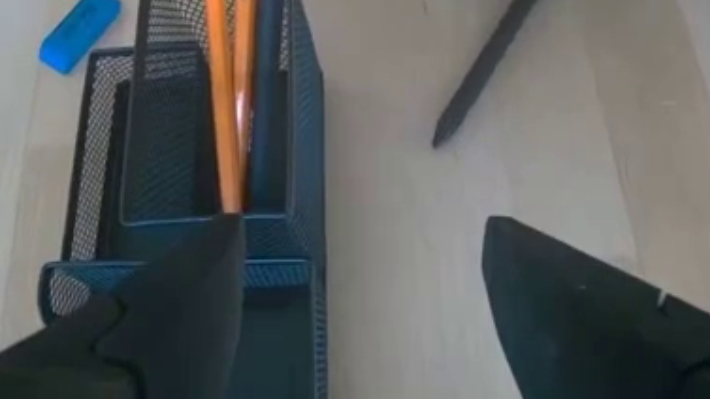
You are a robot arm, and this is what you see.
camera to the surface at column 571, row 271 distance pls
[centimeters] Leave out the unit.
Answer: 8.5
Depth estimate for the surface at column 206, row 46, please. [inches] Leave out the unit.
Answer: 9.2
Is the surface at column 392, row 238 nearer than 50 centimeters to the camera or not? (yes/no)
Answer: yes
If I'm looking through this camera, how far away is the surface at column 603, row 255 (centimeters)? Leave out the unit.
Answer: 27.0
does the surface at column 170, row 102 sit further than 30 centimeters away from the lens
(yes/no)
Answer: no
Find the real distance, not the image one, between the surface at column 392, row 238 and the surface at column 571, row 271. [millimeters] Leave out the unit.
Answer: 192
